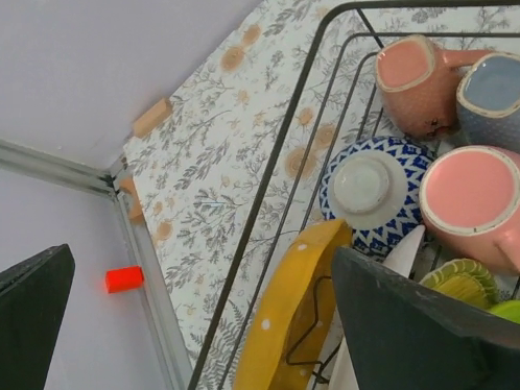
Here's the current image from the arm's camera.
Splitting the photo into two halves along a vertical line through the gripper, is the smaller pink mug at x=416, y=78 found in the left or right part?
right

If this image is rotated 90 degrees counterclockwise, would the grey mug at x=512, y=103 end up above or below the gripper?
above

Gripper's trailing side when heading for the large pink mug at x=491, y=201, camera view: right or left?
left

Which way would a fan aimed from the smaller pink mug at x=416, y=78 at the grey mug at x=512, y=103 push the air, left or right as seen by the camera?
right

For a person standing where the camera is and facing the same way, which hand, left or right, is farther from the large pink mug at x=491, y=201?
left

